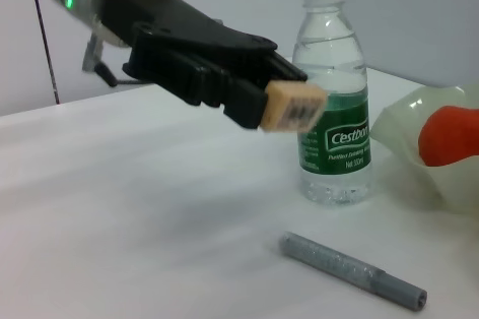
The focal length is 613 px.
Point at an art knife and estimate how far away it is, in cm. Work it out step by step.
Position in the image: (353, 272)
Endpoints: (347, 282), (357, 260)
Apparent size = √((357 − 347)² + (282 − 260)²) = 24 px
Actual size ≈ 1.5 cm
Distance from the camera = focal length × actual size / apparent size = 613 × 1.5 / 24 = 38.3 cm
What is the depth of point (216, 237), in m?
0.460
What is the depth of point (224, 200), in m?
0.518
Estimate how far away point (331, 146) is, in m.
0.472
